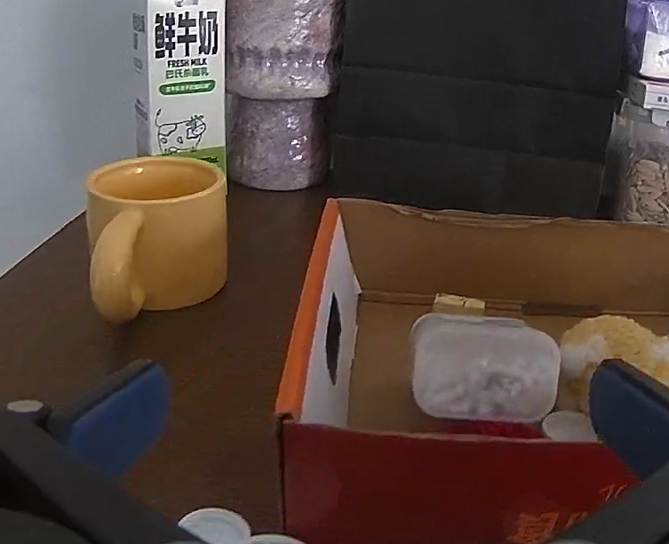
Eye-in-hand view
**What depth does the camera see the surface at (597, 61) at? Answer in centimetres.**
53.0

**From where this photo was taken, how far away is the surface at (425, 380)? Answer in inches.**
10.9

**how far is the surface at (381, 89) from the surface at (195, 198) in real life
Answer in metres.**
0.254

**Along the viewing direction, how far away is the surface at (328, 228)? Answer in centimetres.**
37.5

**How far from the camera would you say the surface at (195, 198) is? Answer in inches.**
15.7

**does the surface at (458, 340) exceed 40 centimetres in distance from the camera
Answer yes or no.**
no

